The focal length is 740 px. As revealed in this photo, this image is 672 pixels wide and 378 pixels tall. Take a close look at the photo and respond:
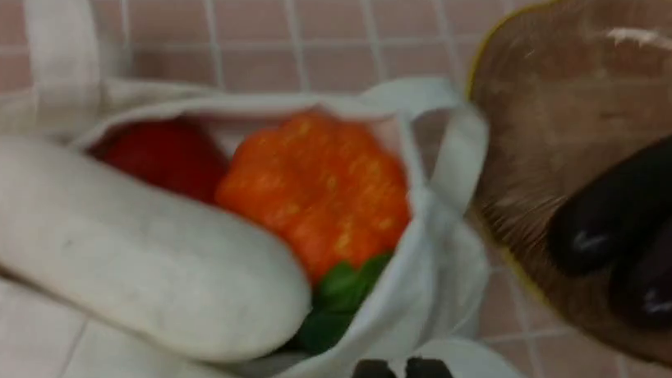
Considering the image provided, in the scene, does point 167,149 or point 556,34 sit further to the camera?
point 556,34

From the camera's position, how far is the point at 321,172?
0.28 m

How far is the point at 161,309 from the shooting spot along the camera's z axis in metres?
0.23

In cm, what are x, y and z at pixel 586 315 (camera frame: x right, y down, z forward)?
(13.1, 6.6, 37.7)

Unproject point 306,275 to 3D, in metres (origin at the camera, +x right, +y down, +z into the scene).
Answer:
(-0.010, 0.030, 0.258)

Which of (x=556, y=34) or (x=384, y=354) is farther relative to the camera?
(x=556, y=34)

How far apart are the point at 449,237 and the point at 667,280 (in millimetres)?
136

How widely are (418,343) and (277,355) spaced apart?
5.1cm

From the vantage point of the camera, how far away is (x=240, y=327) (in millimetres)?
230

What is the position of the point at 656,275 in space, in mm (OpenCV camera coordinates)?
(160, 43, 360)

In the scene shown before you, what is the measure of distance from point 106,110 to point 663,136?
33.1 centimetres

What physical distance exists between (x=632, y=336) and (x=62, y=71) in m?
0.29

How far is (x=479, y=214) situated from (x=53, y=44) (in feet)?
0.74

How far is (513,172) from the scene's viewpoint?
16.64 inches

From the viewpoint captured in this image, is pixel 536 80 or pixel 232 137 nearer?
pixel 232 137

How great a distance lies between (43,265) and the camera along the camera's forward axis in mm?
234

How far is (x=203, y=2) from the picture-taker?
1.468ft

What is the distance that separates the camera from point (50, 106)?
29.7cm

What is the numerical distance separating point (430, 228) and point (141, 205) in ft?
0.33

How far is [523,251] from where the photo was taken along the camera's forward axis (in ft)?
1.31

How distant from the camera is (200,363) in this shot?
0.24 m
